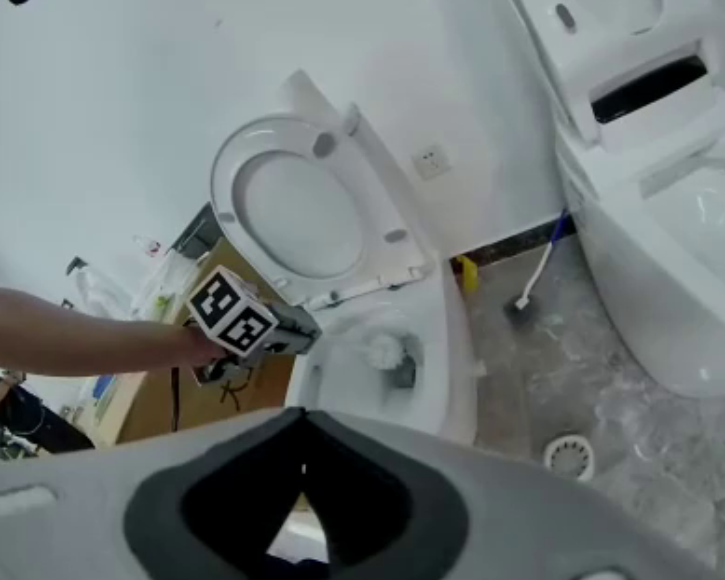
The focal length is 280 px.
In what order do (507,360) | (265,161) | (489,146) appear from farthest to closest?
(507,360) → (489,146) → (265,161)

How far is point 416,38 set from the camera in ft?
1.603

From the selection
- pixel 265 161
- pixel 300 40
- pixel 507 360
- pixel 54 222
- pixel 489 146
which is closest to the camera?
pixel 265 161

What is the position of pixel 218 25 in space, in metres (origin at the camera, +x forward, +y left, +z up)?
(0.439, 0.301, 0.620)

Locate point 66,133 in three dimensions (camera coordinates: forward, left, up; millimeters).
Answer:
(587, 1063, 583)

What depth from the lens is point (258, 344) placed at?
331mm

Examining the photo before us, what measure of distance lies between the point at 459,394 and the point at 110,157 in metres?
1.256

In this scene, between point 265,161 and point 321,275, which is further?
point 321,275

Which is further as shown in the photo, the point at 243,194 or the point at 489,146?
the point at 489,146

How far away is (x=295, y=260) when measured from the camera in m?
0.598

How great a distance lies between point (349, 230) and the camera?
1.726 ft

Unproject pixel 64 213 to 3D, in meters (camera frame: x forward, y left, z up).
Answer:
(0.889, 1.467, 0.374)

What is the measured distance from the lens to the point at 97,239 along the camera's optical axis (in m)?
1.013

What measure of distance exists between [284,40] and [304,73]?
23.0 cm

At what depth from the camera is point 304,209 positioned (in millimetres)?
506

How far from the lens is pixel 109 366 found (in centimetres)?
21.6

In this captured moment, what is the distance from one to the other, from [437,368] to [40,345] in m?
0.518

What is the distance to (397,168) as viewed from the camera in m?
0.536

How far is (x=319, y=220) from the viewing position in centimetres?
52.0

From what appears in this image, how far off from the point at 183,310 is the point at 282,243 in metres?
0.312

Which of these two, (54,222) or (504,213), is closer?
(504,213)

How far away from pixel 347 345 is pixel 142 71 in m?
0.947

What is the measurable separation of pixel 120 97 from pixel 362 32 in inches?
28.75
